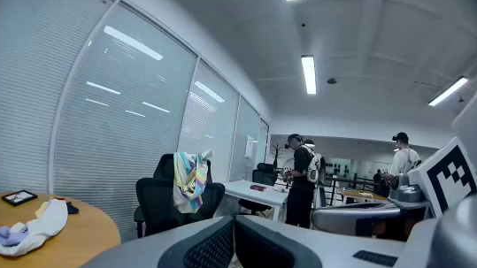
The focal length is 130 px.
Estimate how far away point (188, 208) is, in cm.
61.8
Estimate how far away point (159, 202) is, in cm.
64.3
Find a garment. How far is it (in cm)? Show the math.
Location: (187, 178)
Opposite edges: (174, 181), (206, 182)
Size in pixels = sqrt((206 - 174)^2 + (182 - 181)^2) = 32 px
Real size: about 15.4 cm
Depth = focal length * real size / size in pixels = 130 * 15.4 / 32 = 62.6 cm
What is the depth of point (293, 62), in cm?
226.9
